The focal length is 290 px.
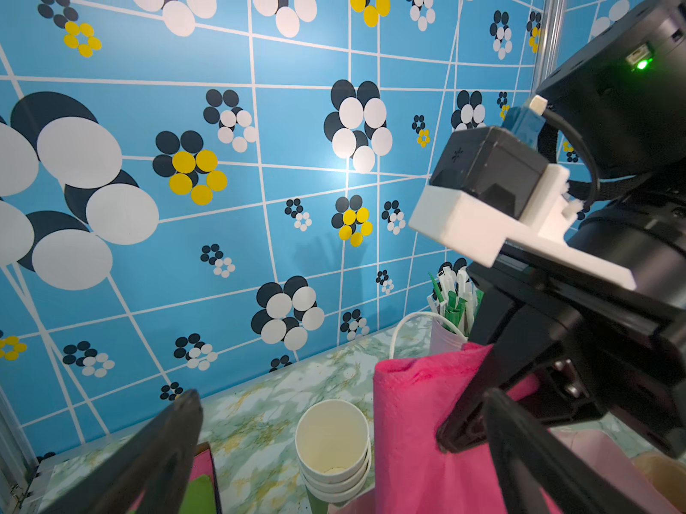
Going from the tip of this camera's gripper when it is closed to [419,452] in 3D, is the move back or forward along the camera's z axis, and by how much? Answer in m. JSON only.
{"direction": "forward", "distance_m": 0.050}

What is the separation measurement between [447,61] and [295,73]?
357mm

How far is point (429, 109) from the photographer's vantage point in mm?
641

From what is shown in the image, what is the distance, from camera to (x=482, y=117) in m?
0.73

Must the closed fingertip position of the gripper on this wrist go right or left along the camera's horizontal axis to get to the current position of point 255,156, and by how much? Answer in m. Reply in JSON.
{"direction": "left", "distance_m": 0.155}

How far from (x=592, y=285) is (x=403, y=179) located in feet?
1.90

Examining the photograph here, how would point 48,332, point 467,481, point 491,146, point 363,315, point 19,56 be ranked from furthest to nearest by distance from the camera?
1. point 363,315
2. point 48,332
3. point 19,56
4. point 467,481
5. point 491,146

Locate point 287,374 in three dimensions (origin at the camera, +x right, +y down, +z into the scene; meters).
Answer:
(-0.120, 0.237, 0.634)

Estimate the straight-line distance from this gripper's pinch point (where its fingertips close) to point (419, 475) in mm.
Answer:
89

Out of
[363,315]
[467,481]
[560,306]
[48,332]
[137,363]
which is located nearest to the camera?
[560,306]

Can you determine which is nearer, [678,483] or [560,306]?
[560,306]

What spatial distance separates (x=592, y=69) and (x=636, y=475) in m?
0.24

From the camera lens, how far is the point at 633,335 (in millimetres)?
118

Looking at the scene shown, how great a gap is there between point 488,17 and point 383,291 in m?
0.65

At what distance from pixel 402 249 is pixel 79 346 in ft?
2.23

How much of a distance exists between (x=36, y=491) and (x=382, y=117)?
33.51 inches

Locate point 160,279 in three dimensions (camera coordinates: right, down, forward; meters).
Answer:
(-0.326, 0.037, 0.507)

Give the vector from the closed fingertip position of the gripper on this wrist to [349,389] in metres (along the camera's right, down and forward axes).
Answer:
(0.016, 0.203, 0.499)

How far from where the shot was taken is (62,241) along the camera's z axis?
42.3cm

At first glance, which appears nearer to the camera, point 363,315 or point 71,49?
point 71,49

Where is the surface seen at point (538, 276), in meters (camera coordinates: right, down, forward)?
(0.100, 0.009, 0.150)

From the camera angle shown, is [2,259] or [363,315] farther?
[363,315]

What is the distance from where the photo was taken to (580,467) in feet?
0.23

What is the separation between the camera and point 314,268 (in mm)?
652

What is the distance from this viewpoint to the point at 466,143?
0.11 meters

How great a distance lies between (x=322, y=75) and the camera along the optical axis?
1.666ft

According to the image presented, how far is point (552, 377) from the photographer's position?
0.14 m
